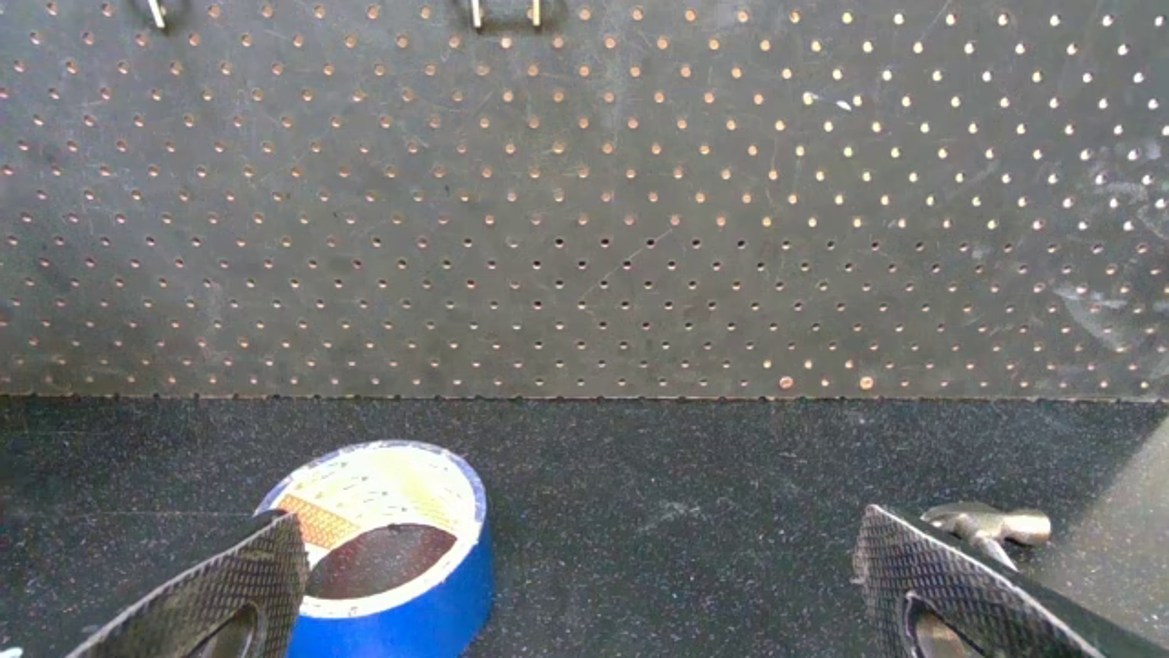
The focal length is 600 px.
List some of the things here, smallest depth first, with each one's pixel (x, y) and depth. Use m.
- blue tape roll: [347, 490]; 0.273 m
- silver metal hook: [981, 525]; 0.275 m
- black pegboard: [658, 198]; 0.326 m

